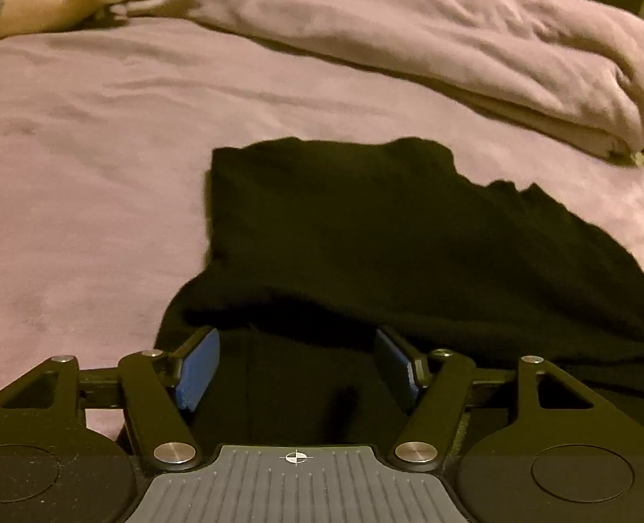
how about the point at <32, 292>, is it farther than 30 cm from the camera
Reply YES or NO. NO
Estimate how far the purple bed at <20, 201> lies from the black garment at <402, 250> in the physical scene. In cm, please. 24.9 cm
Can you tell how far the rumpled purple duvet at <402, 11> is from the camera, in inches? 20.9 in
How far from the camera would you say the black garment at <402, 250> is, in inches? 10.1 in
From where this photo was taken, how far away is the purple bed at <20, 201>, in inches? 8.2 in
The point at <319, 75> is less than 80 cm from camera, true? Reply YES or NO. YES
